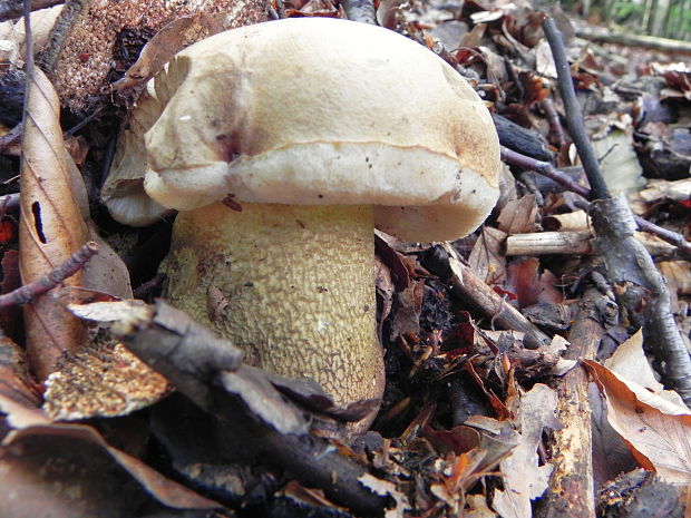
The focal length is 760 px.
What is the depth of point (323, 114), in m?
0.183
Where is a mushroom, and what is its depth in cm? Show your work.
Location: (309, 185)
Edges: (249, 359), (366, 25)
Size in the image = √((366 − 249)² + (359 − 25)²) = 354 px
Real size ≈ 9.1 cm
Depth = focal length × real size / size in the image = 760 × 9.1 / 354 = 19.5 cm
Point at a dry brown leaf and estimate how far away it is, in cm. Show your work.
Location: (48, 226)
Edges: (37, 68), (50, 371)
Size in the image = √((50 − 37)² + (371 − 68)²) = 303 px
Real size ≈ 8.5 cm
Depth = focal length × real size / size in the image = 760 × 8.5 / 303 = 21.3 cm
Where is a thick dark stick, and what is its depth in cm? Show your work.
Location: (574, 110)
Edges: (547, 17), (601, 197)
Size in the image = √((601 − 547)² + (197 − 17)²) = 188 px
Real size ≈ 8.9 cm
Depth = focal length × real size / size in the image = 760 × 8.9 / 188 = 36.0 cm
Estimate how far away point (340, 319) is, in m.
0.222
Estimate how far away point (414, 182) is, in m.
0.189
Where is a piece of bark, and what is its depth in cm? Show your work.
Location: (573, 244)
Edges: (506, 244), (673, 246)
Size in the image = √((673 − 506)² + (246 − 244)²) = 167 px
Real size ≈ 7.3 cm
Depth = focal length × real size / size in the image = 760 × 7.3 / 167 = 33.2 cm
